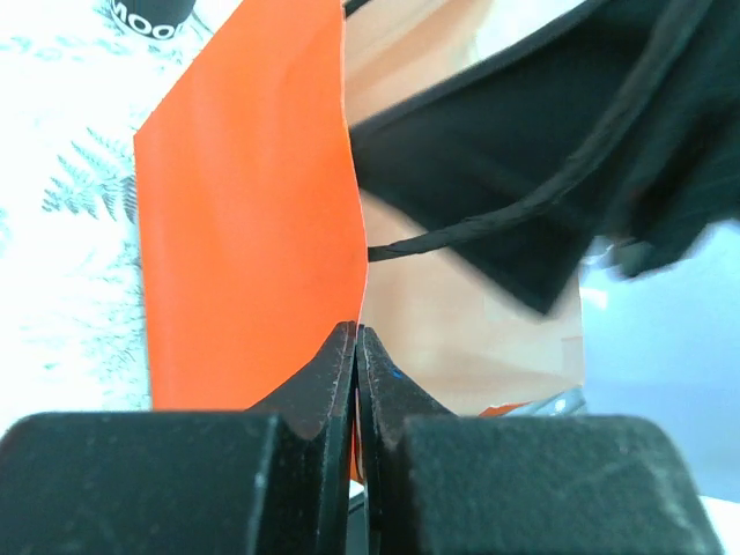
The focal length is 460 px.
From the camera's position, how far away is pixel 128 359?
1.120 feet

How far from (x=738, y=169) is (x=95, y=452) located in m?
0.141

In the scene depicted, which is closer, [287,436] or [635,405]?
[287,436]

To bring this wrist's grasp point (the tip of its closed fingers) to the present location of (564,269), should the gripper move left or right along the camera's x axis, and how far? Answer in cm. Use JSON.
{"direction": "right", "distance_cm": 5.0}

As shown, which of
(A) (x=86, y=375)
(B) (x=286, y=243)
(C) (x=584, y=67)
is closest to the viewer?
(C) (x=584, y=67)

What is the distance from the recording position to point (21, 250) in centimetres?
32.4

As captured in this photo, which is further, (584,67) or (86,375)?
(86,375)

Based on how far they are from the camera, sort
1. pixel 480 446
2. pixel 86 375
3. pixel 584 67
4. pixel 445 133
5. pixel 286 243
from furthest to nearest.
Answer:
pixel 86 375
pixel 286 243
pixel 445 133
pixel 584 67
pixel 480 446

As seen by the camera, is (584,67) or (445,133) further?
(445,133)

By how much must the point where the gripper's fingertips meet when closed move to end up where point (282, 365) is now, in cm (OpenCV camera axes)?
(-2.8, 1.4, 2.3)

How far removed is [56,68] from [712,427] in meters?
0.773

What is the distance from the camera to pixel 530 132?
0.346 ft

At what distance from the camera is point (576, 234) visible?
0.106m

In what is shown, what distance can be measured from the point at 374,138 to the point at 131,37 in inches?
16.43

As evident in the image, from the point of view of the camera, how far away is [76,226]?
35.0cm

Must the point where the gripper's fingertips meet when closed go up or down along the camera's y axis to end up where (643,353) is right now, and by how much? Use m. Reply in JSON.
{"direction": "down", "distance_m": 0.073}

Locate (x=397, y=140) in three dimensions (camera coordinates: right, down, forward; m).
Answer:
(0.010, -0.040, 0.128)

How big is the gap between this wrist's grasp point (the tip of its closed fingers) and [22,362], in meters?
0.278

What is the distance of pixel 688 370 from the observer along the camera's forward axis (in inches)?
21.12

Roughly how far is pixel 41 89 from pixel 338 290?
14.69 inches

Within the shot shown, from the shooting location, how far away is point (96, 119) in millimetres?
385

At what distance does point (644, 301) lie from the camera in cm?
55.7

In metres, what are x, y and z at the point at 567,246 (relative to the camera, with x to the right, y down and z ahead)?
(0.049, -0.008, 0.108)

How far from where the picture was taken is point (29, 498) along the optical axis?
1.14 inches

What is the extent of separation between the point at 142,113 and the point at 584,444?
0.467m

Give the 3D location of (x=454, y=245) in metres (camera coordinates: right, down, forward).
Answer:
(0.025, -0.010, 0.122)

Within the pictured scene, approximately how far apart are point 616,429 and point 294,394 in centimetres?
6.4
